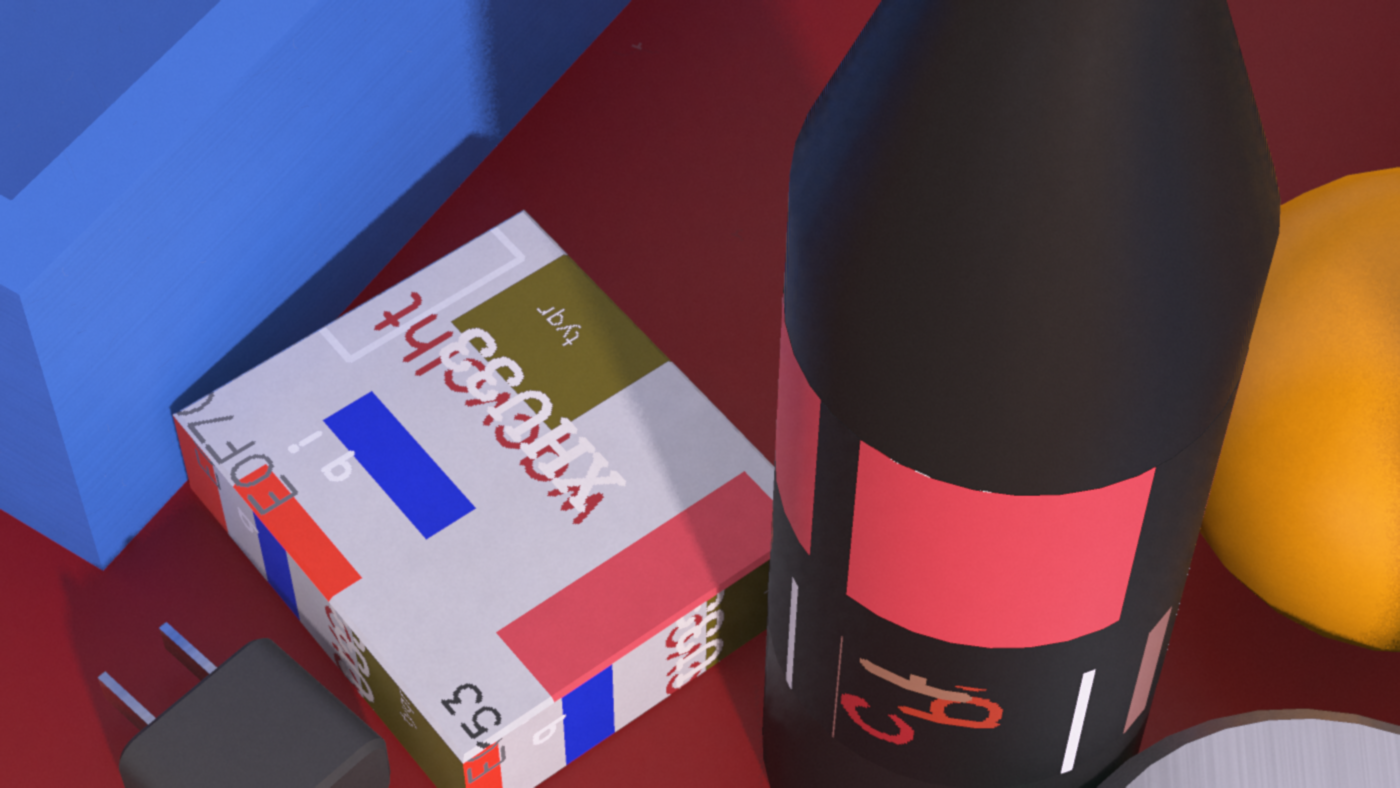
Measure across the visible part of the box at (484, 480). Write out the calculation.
True size ≈ 8.6 cm
Endpoints: (347, 313), (664, 698)
Size in pixels = √((664 − 347)² + (698 − 313)²) = 499 px
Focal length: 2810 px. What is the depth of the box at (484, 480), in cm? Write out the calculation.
Distance = focal length × true size ÷ size in pixels = 2810 × 8.6 ÷ 499 = 48.4 cm
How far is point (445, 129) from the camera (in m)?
0.51
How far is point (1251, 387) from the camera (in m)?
0.43
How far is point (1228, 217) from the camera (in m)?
0.33
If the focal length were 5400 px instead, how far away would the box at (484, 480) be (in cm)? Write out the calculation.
Distance = focal length × true size ÷ size in pixels = 5400 × 8.6 ÷ 499 = 93.1 cm
